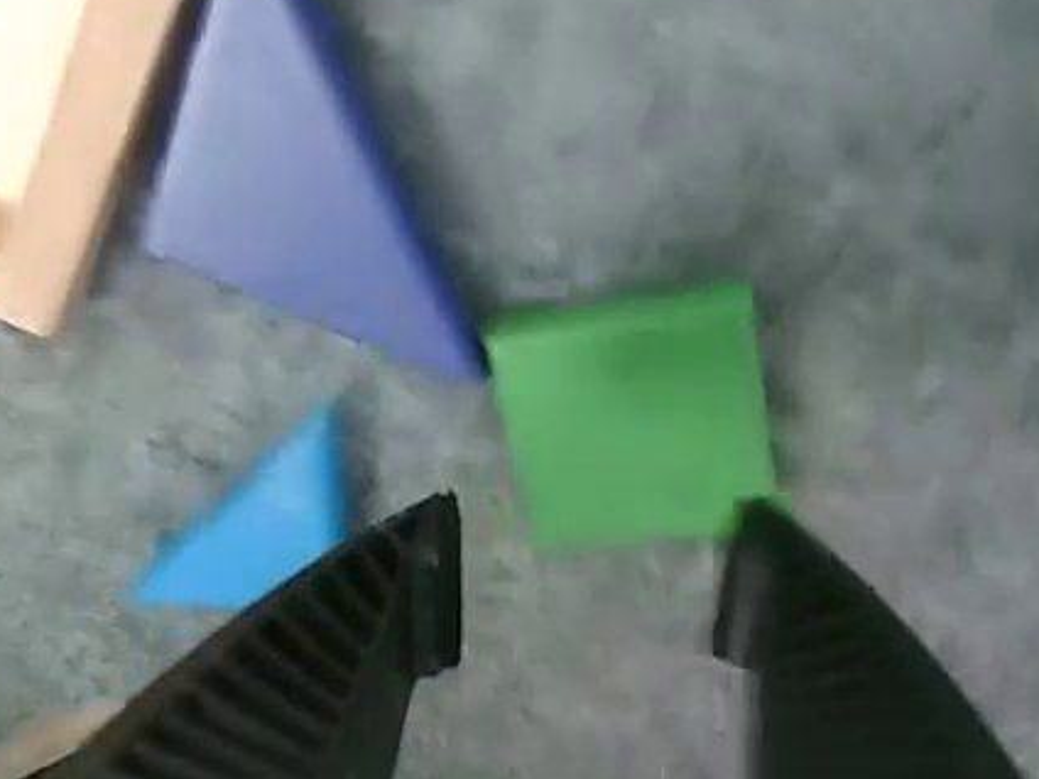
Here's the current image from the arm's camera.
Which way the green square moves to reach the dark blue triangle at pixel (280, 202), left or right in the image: left.
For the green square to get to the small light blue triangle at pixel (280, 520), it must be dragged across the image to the left.
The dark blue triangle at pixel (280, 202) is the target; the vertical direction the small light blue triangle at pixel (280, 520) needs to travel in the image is up.
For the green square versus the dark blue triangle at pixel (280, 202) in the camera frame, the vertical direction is down.
